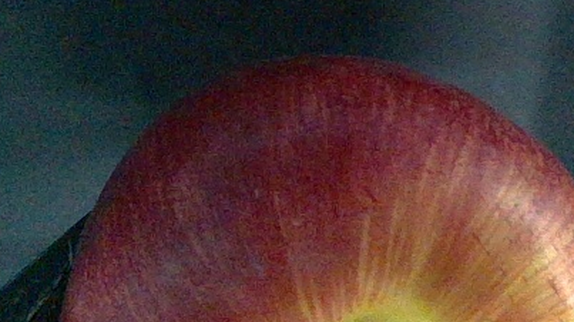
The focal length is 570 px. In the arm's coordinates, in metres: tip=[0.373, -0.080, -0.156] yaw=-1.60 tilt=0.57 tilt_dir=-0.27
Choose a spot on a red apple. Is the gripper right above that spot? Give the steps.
Red apple: pixel (318, 215)
Spot straight below the gripper: (319, 235)
Offset right in the picture ~ -0.009 m
Offset up in the picture ~ 0.010 m
Picture right, in the arm's axes = (cos(yaw), sin(yaw)) = (cos(-1.60), sin(-1.60)) = (-0.029, -1.000)
Picture up, in the arm's axes = (-sin(yaw), cos(yaw)) = (1.000, -0.029)
Move = offset right * picture right + offset up * picture up = -0.009 * (-0.029, -1.000) + 0.010 * (1.000, -0.029) = (0.010, 0.009) m
Target = tip + move = (0.373, -0.080) + (0.010, 0.009) = (0.383, -0.071) m
Distance to move = sqrt(0.010**2 + 0.009**2) = 0.013 m
Lined up (within 0.02 m)? 0.013 < 0.02, so yes
